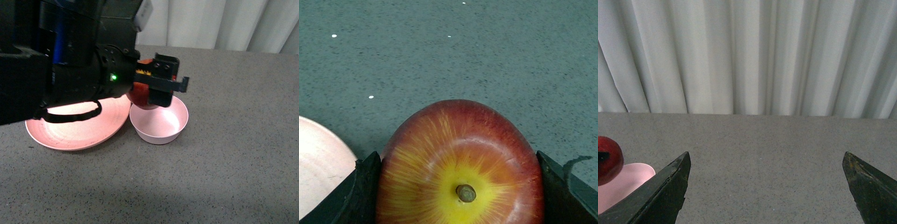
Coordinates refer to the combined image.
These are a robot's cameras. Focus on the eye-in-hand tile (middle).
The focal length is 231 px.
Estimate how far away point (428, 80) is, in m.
0.284
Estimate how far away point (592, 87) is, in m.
0.315
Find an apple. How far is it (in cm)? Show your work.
Location: (459, 178)
Opposite edges: (381, 177), (540, 177)
Span in the image = 540 - 381 = 159 px
Actual span ≈ 6.0 cm
Distance from the camera = focal length · actual span / span in the image = 231 · 6.0 / 159 = 8.7 cm
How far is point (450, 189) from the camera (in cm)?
8.2
